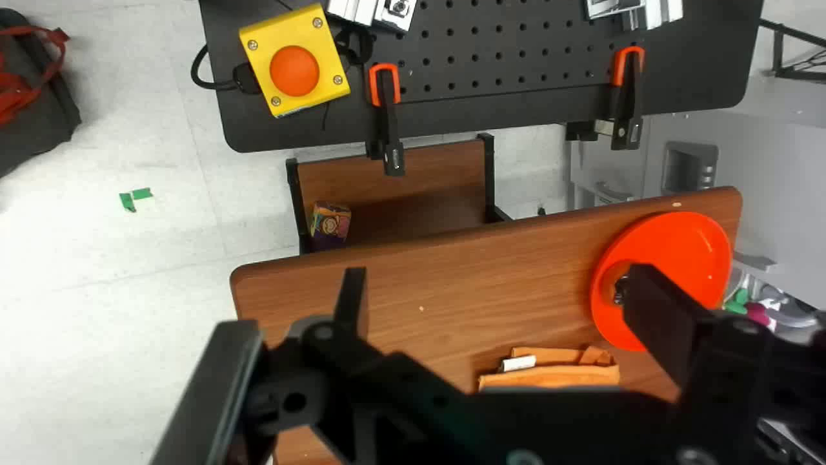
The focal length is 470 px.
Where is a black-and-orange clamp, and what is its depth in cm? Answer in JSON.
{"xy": [386, 117], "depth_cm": 46.4}
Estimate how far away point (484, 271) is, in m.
0.530
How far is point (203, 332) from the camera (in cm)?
129.8
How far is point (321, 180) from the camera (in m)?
1.170
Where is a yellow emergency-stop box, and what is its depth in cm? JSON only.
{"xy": [295, 39], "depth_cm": 39.6}
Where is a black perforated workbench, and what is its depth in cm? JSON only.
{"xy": [464, 113], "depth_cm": 50.3}
